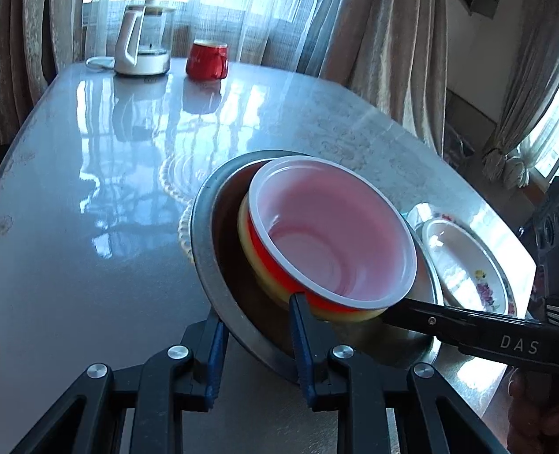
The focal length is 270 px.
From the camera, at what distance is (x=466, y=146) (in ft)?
6.075

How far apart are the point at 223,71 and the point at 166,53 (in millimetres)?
139

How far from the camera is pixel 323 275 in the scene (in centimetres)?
18.5

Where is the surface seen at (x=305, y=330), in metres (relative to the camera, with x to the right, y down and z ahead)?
(0.010, 0.037, 0.092)

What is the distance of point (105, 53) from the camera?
2.112 feet

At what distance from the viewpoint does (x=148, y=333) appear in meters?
0.146

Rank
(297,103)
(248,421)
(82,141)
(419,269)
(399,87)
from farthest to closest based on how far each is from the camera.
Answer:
(399,87), (297,103), (82,141), (419,269), (248,421)

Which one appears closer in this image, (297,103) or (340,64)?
(297,103)

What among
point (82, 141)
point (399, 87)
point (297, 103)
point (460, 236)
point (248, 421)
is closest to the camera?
point (248, 421)

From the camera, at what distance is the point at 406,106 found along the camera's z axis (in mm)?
1137

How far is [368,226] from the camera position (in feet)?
0.645

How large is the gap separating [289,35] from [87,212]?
3.903 feet

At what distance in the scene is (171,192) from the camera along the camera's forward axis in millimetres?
242

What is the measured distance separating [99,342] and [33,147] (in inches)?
11.00

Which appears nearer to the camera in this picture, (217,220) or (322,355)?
(322,355)

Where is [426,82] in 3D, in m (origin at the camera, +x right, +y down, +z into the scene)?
(0.856, -0.818, 1.216)

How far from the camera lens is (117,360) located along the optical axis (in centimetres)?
12.6

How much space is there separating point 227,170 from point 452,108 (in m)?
2.695

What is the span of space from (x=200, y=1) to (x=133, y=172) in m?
0.966

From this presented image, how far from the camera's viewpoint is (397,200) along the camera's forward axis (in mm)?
377

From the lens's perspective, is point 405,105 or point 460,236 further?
point 405,105

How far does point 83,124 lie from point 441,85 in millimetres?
1672

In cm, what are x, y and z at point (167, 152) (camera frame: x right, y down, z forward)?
(-12.9, -8.7, 28.8)
